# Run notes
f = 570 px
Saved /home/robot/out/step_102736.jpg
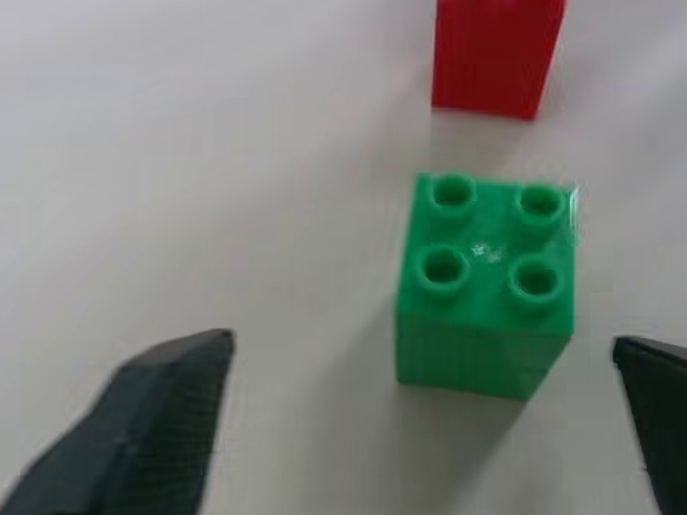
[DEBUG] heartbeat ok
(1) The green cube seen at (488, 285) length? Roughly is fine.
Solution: 5 centimetres
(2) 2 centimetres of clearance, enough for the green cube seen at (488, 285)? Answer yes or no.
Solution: no
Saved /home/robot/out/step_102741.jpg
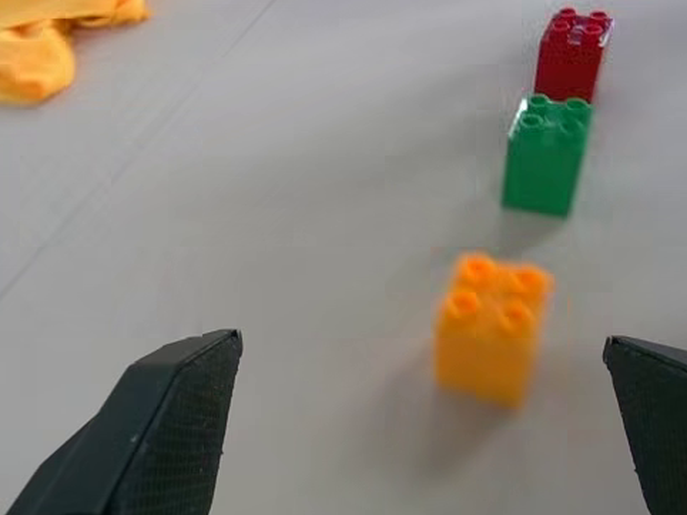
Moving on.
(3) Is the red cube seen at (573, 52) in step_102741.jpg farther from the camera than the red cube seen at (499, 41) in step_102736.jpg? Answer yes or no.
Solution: yes
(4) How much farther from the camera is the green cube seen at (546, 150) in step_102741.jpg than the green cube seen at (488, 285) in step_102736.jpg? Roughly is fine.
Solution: 12 centimetres
